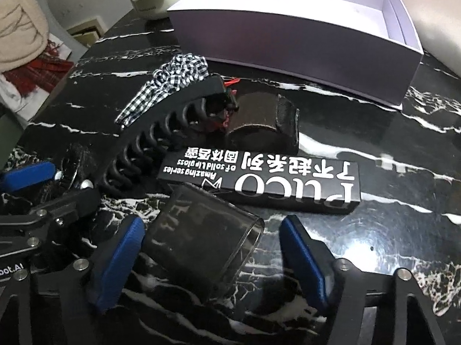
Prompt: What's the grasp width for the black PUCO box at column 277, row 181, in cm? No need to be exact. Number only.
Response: 3

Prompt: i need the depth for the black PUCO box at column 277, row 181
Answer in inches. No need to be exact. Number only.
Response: 5

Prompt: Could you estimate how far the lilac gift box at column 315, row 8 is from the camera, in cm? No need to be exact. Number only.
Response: 24

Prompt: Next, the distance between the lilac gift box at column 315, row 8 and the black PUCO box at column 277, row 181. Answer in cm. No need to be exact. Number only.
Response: 26

